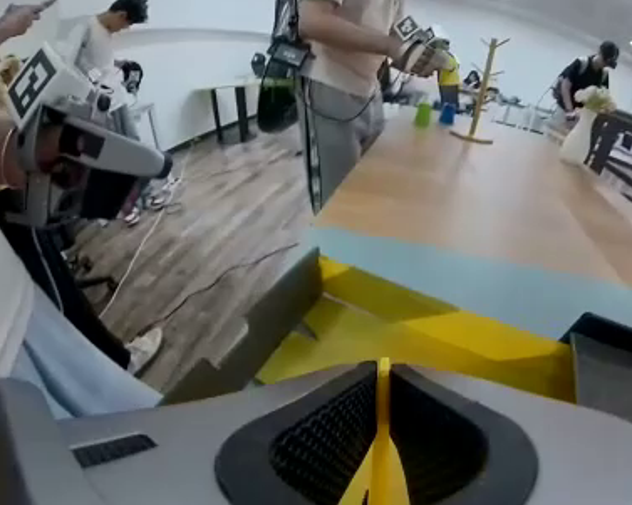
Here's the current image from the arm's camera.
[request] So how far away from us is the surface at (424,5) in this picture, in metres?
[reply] 2.763 metres
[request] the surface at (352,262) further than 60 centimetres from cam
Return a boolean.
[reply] False
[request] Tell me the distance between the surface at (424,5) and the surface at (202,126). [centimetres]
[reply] 390.8 centimetres
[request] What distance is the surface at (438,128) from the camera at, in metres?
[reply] 0.759 metres
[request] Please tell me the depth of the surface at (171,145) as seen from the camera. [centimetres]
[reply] 288.1 centimetres
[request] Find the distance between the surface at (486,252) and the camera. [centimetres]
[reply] 26.2 centimetres
